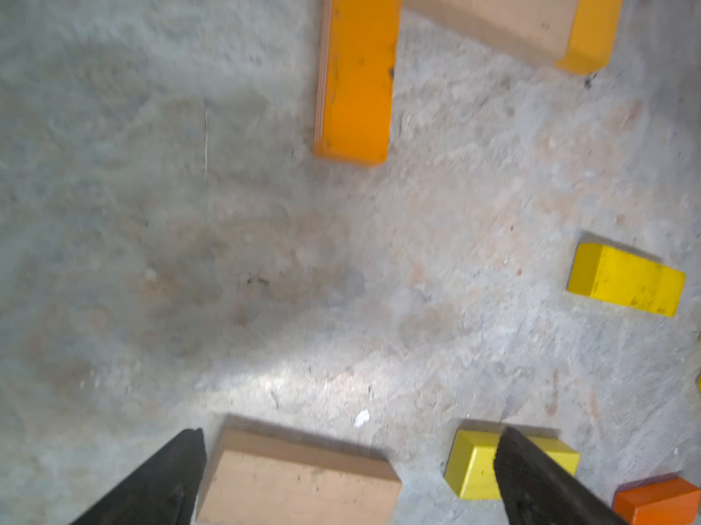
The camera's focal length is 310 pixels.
**Question:** What's the forward offset of the orange block at <664, 503> from the fingertips along the tool axis, in inches?
**Answer:** Looks like 2.8 inches.

**Question:** How far must the arm move sideways so the gripper is aligned with the orange block at <664, 503>, in inches?
**Answer:** For the orange block at <664, 503>: 9.8 inches right.

**Question:** Up-down offset from the TCP line to the orange block at <664, 503>, per the wrist camera, in inches?
**Answer:** 6.9 inches down in the wrist view.

